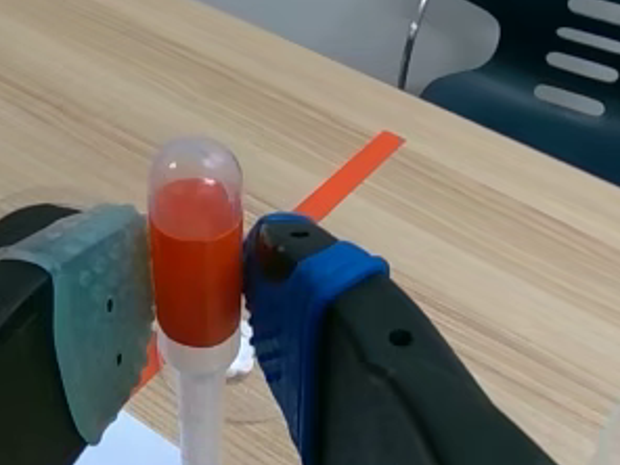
Prompt: Where along the depth axis is the point at [290, 74], counting from the camera? Answer in centimetres. Return JSON.
Response: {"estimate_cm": 68.8}

Prompt: In this picture, how far from the camera is the point at [179, 315]? Answer in centimetres. Return JSON.
Response: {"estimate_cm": 13.0}

Prompt: How much distance separates the camera from the point at [562, 407]? Answer in centimetres. Return JSON.
Response: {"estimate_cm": 46.8}

Prompt: Depth of the point at [254, 61] from the viewer? Answer in centimetres. Return JSON.
Response: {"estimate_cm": 69.5}

Prompt: From where this photo was taken, how far away is the point at [89, 403]? Answer in centimetres. Return JSON.
Response: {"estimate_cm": 11.1}

Prompt: The point at [139, 445] — depth? Answer in centimetres. Return JSON.
Response: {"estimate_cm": 40.7}

Prompt: What is the distance between the camera and the point at [19, 216]? Answer in centimetres. Return JSON.
Response: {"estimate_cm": 51.2}

Prompt: For the log: distance between the point at [139, 445] and the point at [179, 315]? Answer in centimetres. Return JSON.
Response: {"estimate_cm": 30.0}

